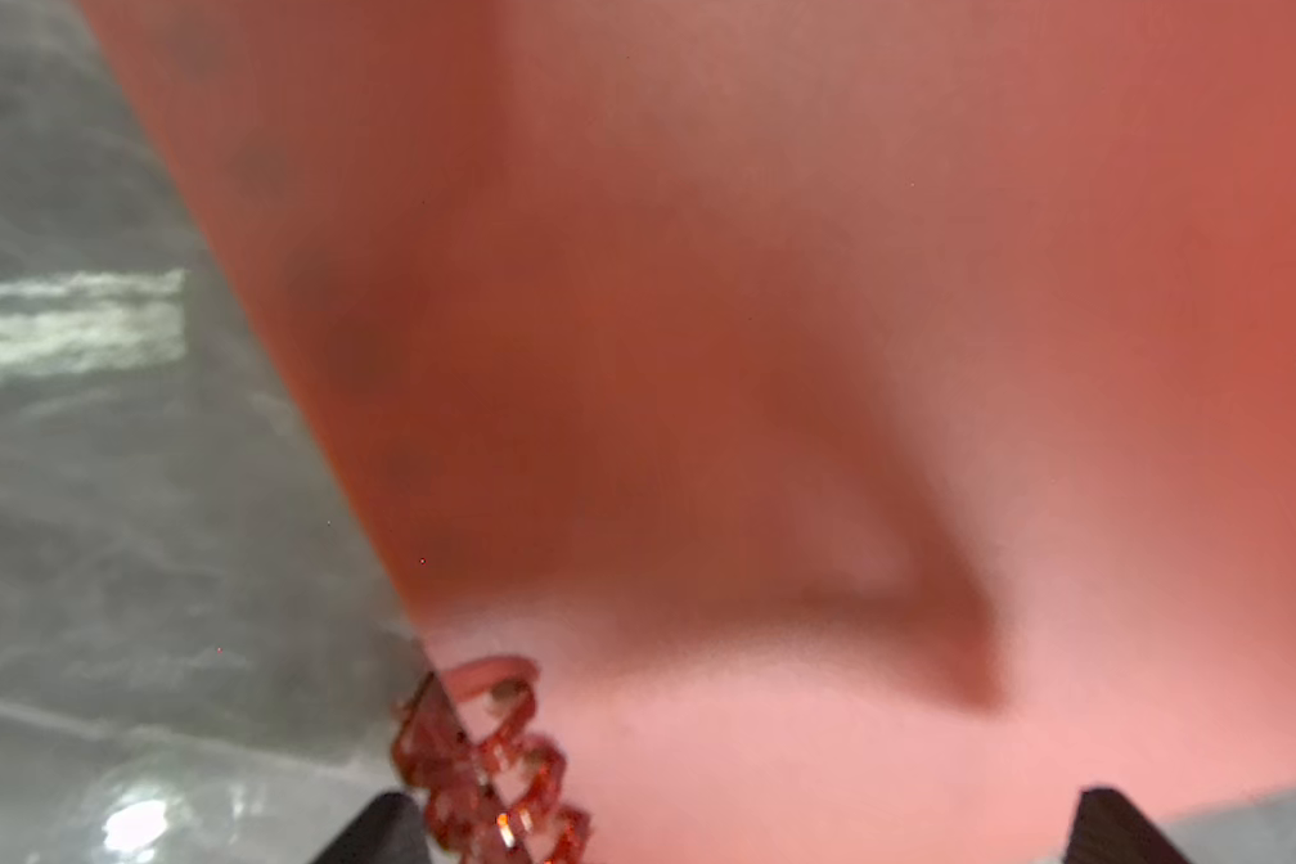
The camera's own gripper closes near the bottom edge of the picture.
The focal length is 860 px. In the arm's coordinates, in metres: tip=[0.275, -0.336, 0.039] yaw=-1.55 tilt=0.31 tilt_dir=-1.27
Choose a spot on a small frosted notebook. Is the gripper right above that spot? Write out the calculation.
Small frosted notebook: pixel (1093, 166)
Where the gripper would land: (716, 721)
Offset right in the image ≈ 0.040 m
Offset up in the image ≈ 0.065 m
Image right, in the arm's axes = (cos(yaw), sin(yaw)) = (cos(-1.55), sin(-1.55)) = (0.021, -1.000)
Image up, in the arm's axes = (-sin(yaw), cos(yaw)) = (1.000, 0.021)
Move = offset right * image right + offset up * image up = 0.040 * (0.021, -1.000) + 0.065 * (1.000, 0.021) = (0.066, -0.039) m
Goal = tip + move = (0.275, -0.336) + (0.066, -0.039) = (0.341, -0.375) m
Distance to move = sqrt(0.066^2 + (-0.039)^2) = 0.077 m
Lined up (within 0.02 m)? 0.077 >= 0.02, so no
